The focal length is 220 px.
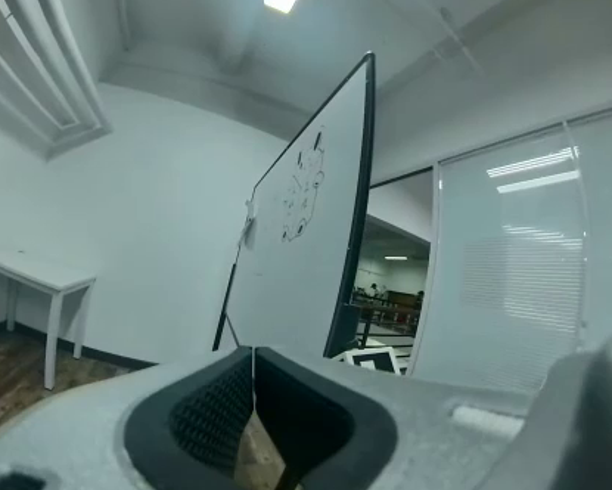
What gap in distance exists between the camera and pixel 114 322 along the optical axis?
4.566 feet

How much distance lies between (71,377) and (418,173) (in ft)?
11.54

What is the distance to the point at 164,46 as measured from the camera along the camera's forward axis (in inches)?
65.36

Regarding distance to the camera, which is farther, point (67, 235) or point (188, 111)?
point (188, 111)

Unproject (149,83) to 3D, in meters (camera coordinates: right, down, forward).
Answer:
(-1.527, -1.715, 1.617)

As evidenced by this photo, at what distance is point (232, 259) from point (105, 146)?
1.58 m

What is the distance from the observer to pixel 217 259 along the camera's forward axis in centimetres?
187.6

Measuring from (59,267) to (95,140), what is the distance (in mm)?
1175

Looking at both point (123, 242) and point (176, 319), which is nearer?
point (123, 242)

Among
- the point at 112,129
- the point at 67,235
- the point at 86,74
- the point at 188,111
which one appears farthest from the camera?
the point at 188,111

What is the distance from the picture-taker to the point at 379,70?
218.1cm

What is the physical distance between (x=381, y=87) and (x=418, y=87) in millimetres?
477

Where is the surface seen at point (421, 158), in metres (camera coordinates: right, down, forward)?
(1.206, -0.863, 2.178)

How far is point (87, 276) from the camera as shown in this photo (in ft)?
3.88

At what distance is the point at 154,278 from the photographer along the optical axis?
1589 millimetres

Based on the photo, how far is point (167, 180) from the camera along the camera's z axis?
1657 mm

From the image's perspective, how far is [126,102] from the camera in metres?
1.43

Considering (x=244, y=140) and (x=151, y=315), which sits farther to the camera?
(x=244, y=140)

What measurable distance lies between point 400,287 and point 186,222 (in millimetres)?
3522

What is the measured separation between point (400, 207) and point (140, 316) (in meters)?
3.40

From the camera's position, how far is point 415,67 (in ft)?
6.97

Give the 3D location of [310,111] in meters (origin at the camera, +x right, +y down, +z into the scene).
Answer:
(0.112, -1.654, 2.558)

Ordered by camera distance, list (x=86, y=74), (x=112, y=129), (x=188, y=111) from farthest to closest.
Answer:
1. (x=188, y=111)
2. (x=112, y=129)
3. (x=86, y=74)
